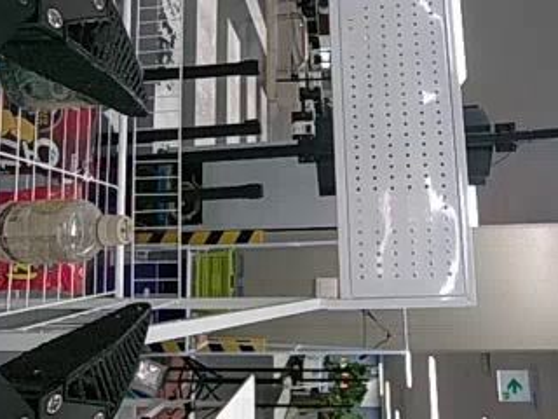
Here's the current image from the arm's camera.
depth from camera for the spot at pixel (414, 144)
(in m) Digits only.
0.55
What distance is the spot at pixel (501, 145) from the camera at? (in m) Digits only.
1.40
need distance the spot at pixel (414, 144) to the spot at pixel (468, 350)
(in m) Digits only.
1.86
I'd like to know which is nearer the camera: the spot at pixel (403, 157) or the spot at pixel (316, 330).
spot at pixel (403, 157)
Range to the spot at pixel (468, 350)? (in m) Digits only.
1.99
